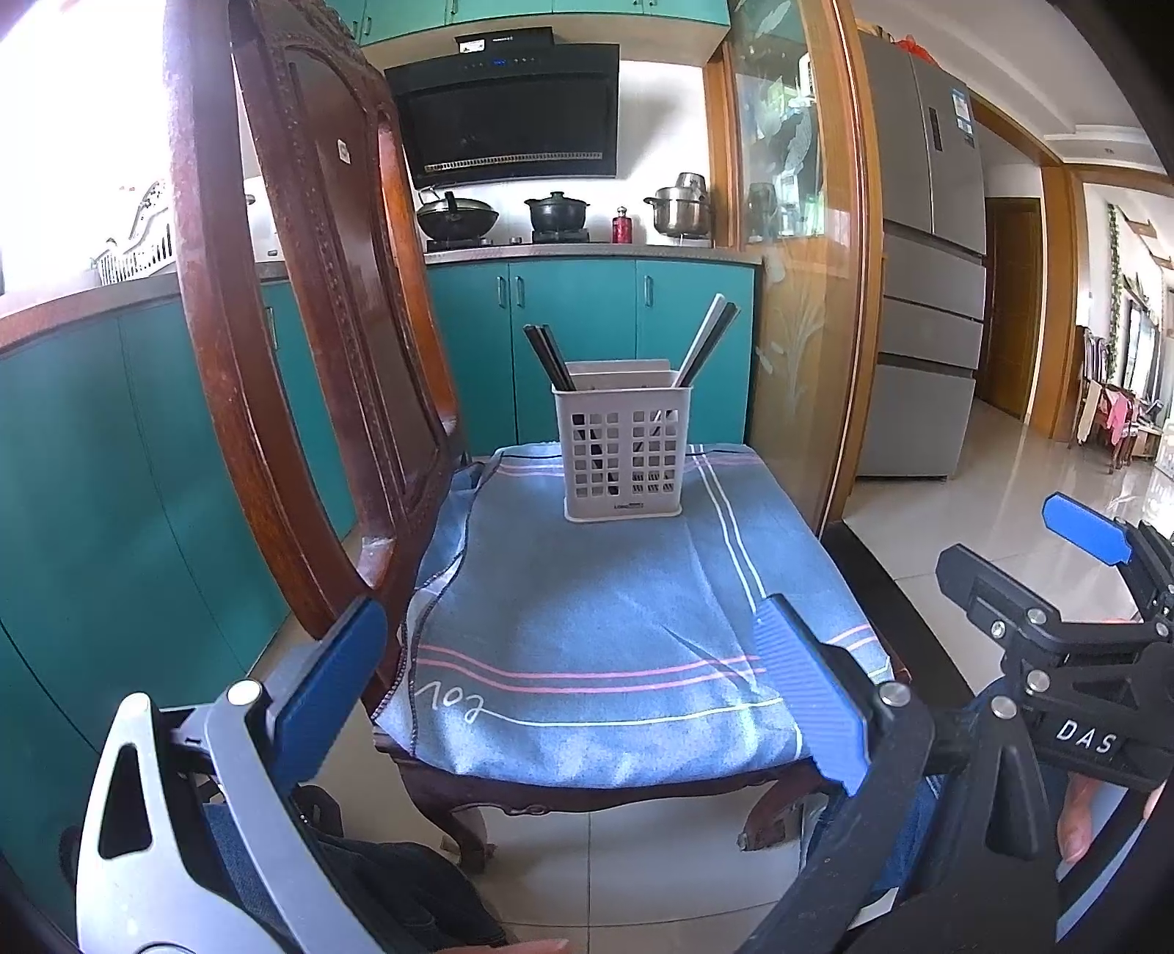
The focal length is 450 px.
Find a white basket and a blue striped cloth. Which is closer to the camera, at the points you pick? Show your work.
White basket: at (625, 425), depth ≈ 45.3 cm
Blue striped cloth: at (572, 654), depth ≈ 32.4 cm
Depths: 32.4 < 45.3
Closer to the camera: blue striped cloth
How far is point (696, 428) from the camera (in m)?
1.571
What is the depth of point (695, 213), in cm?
153.2
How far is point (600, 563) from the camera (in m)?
0.432
